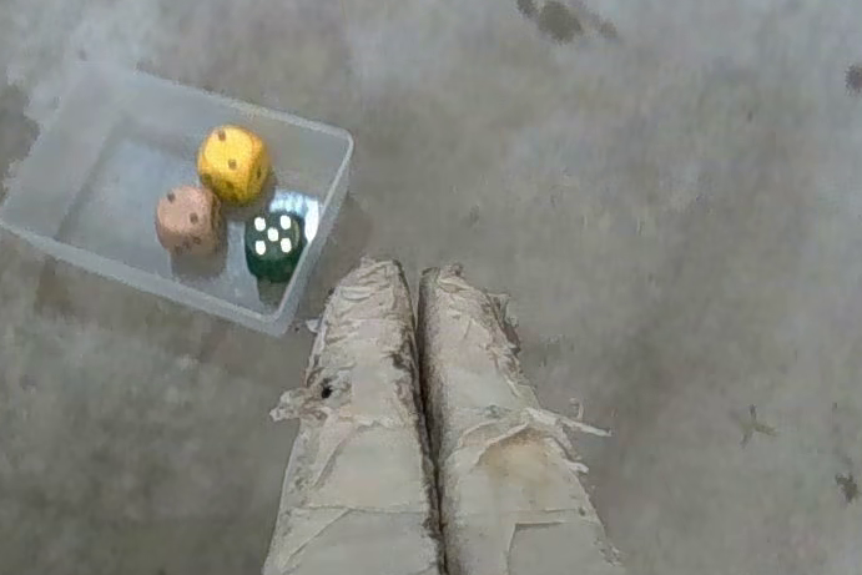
How wide is the yellow die at (231, 160), so I know how far to open the claw?

About 2.5 inches.

The yellow die at (231, 160) to the green die at (275, 232), how far?

About 3.2 inches.

